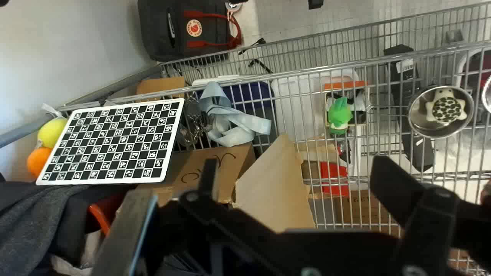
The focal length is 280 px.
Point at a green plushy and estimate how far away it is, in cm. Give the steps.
Pixel: (340, 115)
Edge pixels: (328, 118), (351, 113)
Apparent size = sqrt((351 - 328)^2 + (118 - 113)^2) = 24 px
Physical size ≈ 4.8 cm
Distance = focal length * physical size / apparent size = 280 * 4.8 / 24 = 56.0 cm
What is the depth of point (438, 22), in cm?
98.5
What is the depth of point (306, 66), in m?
1.166
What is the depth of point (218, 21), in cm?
119.9
